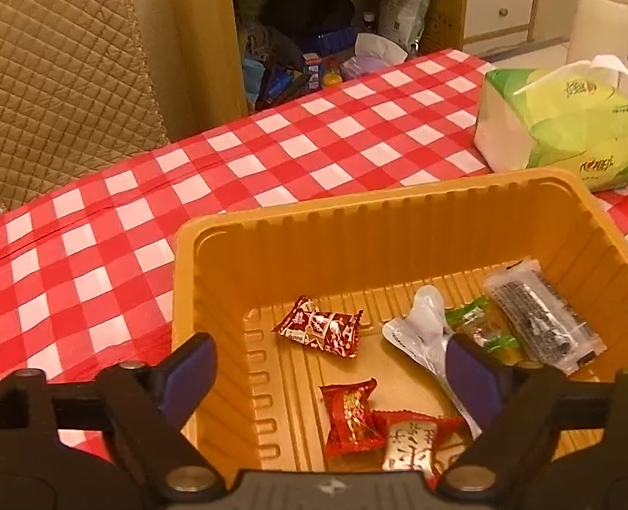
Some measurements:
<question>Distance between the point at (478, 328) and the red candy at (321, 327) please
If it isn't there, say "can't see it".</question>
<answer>approx. 10 cm</answer>
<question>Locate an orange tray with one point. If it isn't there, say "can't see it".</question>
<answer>(479, 198)</answer>
